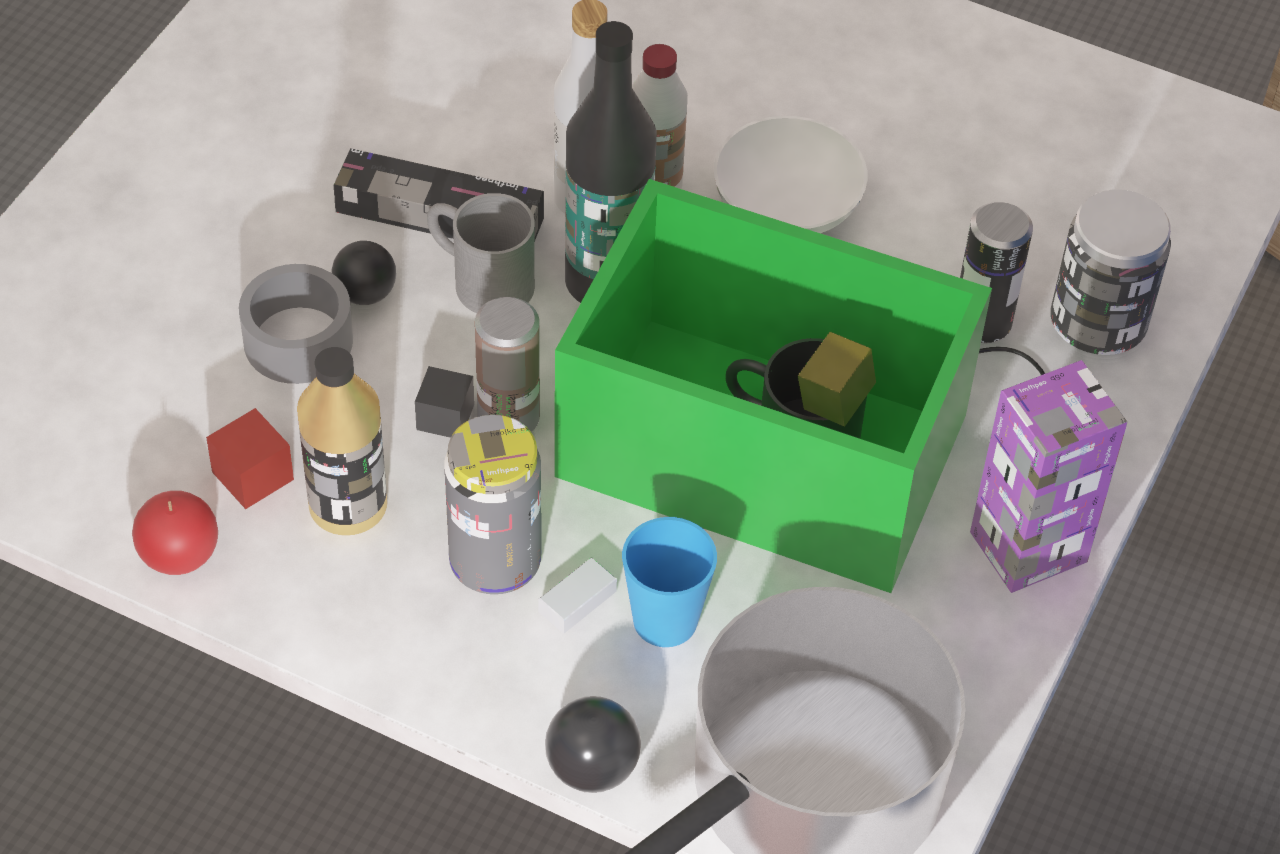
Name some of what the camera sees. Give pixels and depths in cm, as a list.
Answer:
- block (837, 378): 215.6 cm
- cup (668, 578): 216.7 cm

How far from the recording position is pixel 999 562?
2.19m

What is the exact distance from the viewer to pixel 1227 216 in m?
2.46

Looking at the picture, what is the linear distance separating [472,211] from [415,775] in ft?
3.03

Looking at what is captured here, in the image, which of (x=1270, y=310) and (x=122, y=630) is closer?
(x=122, y=630)

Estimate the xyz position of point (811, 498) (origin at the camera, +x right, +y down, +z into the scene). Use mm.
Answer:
(137, 57, 2135)

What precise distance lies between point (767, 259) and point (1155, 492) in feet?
4.03

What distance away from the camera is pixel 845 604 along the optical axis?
2.07m

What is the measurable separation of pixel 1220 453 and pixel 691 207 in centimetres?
134.5

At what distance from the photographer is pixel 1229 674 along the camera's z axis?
10.361 feet

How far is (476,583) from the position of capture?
2165 millimetres

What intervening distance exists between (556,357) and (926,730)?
415 millimetres

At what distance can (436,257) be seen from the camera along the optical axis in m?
2.40

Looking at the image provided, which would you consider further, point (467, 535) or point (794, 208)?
point (794, 208)

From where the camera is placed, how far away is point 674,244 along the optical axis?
226.4 cm

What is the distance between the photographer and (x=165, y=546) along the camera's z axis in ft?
7.01

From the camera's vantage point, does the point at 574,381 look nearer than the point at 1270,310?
Yes

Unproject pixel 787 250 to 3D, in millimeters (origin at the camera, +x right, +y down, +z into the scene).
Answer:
(122, -146, 2214)
